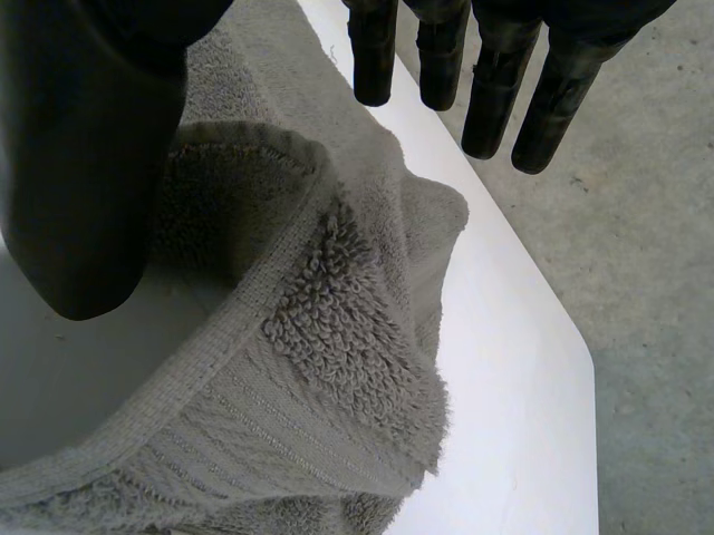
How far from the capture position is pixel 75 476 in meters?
0.08

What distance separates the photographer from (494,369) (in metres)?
0.36

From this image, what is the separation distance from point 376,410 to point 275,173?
3.17 inches

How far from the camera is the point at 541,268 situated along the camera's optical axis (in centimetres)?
64.9

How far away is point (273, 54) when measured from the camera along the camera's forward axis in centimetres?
32.1

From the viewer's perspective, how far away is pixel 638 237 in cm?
58.0

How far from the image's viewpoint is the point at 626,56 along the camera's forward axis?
524 mm

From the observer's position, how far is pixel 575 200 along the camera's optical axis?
1.969 feet

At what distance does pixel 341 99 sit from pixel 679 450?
0.70m

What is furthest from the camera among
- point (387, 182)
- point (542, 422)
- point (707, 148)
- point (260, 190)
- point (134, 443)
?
point (707, 148)

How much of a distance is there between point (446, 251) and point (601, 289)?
1.311 feet

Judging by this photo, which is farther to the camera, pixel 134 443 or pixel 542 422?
pixel 542 422

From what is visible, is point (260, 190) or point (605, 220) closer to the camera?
point (260, 190)

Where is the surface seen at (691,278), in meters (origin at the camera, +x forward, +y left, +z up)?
(0.568, -0.441, -0.019)

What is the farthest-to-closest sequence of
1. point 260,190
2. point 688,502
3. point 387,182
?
point 688,502 > point 387,182 > point 260,190

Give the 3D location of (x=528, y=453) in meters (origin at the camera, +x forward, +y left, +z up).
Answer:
(0.342, -0.137, -0.148)

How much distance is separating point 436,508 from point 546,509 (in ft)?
0.48

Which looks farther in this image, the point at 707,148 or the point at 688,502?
the point at 688,502

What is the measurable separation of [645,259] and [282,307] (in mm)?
643

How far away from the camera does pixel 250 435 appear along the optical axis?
0.283 feet

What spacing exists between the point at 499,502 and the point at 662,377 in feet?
1.60

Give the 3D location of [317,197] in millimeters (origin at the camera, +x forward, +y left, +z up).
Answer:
(91, 7, 14)

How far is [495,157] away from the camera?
2.065ft
